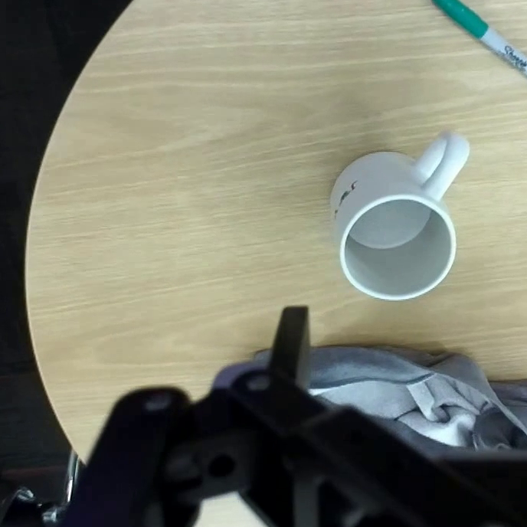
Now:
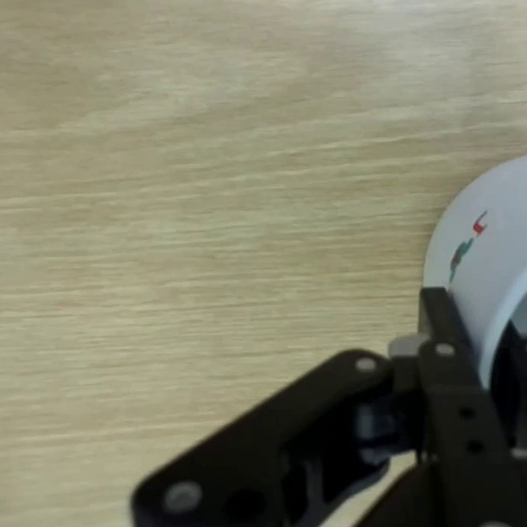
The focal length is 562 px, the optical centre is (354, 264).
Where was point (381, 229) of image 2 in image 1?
[310, 183]
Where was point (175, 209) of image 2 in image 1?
[214, 181]
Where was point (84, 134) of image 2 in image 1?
[168, 151]
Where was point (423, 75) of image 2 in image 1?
[323, 114]
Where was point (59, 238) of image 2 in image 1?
[161, 198]
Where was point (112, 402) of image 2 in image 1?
[193, 271]
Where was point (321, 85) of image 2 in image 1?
[276, 121]
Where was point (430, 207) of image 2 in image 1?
[332, 172]
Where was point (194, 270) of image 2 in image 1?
[226, 208]
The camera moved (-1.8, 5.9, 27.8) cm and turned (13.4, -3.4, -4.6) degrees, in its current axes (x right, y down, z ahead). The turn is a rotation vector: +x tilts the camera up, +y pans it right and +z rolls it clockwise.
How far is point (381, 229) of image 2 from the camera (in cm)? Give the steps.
Match in image 1: (310, 183)
Lens distortion: small
Without the rotation = (310, 183) rotated by (-13.4, 3.4, 4.6) degrees = (345, 313)
Disparity in y = 313 - 229 = 84 px
Pixels from centre = 313 - 264 = 49 px
Depth = (focal length * move down - pixels from centre * move ahead) / disparity = (562 * 5.9 - 49 * 27.8) / 84 = (3315.8 - 1362.2) / 84 = 1953.6 / 84 = 23.3 cm
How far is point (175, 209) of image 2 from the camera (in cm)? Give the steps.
Match in image 1: (214, 181)
Lens distortion: small
Without the rotation = (214, 181) rotated by (-13.4, 3.4, 4.6) degrees = (252, 304)
Disparity in y = 304 - 209 = 95 px
Pixels from centre = 304 - 264 = 40 px
Depth = (focal length * move down - pixels from centre * move ahead) / disparity = (562 * 5.9 - 40 * 27.8) / 95 = (3315.8 - 1112) / 95 = 2203.8 / 95 = 23.2 cm
